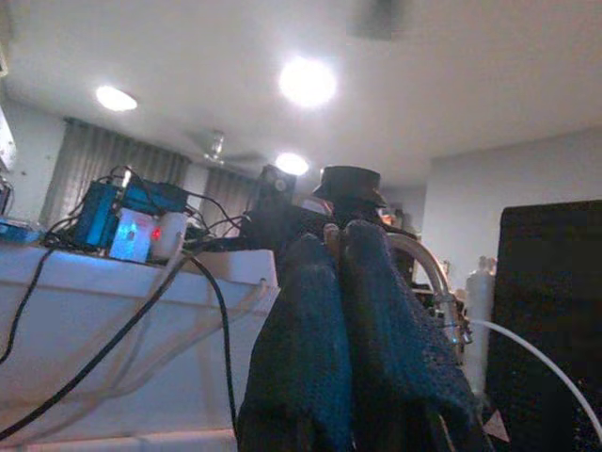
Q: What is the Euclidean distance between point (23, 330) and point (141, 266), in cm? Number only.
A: 12.1
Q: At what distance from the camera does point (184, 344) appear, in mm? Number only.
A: 465
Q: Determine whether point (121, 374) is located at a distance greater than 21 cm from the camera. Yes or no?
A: yes
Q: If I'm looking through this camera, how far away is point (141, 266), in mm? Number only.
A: 423
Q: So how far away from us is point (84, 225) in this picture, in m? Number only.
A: 0.453
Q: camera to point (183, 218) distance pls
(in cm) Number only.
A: 47.1
